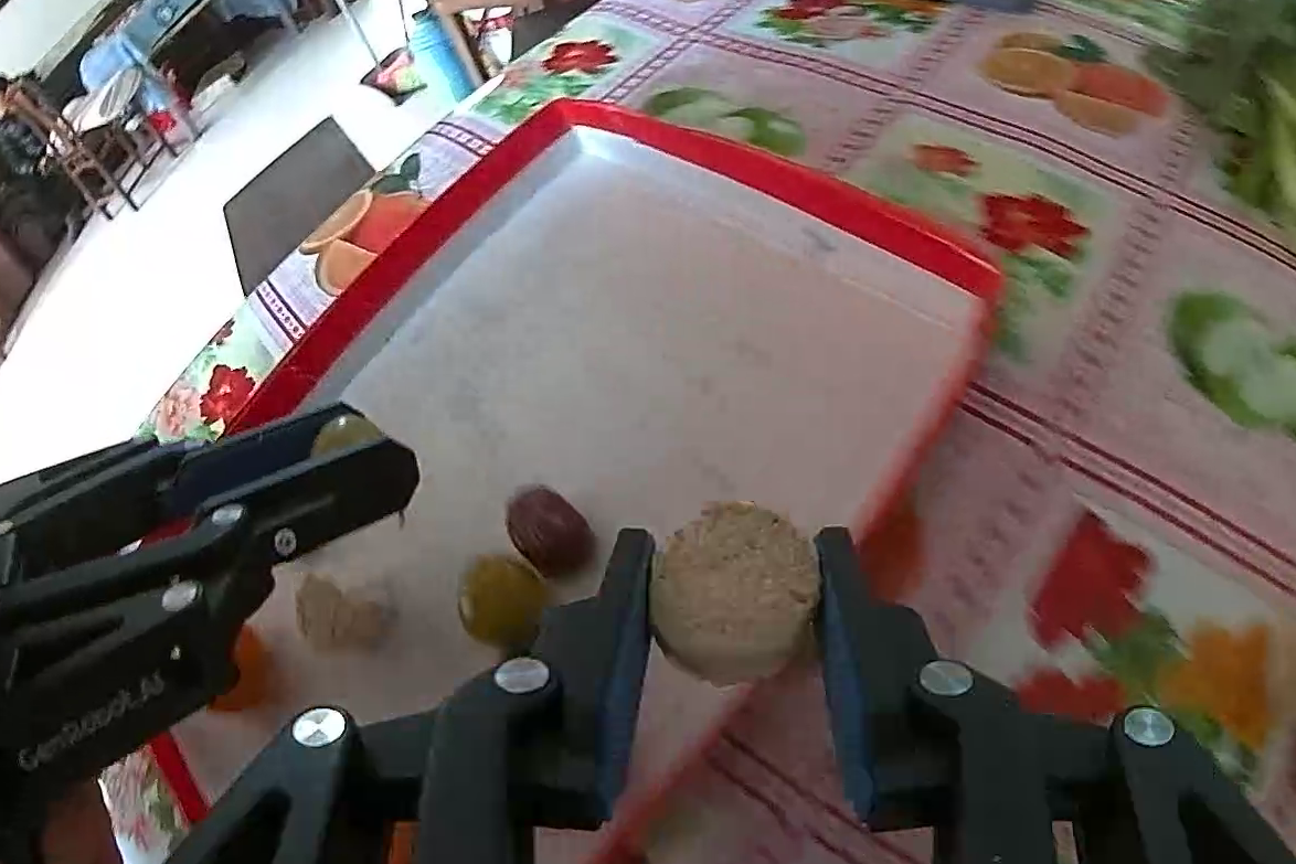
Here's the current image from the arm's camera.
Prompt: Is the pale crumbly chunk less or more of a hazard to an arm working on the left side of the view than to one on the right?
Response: more

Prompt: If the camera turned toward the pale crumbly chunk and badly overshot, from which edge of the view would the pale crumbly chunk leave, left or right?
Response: right

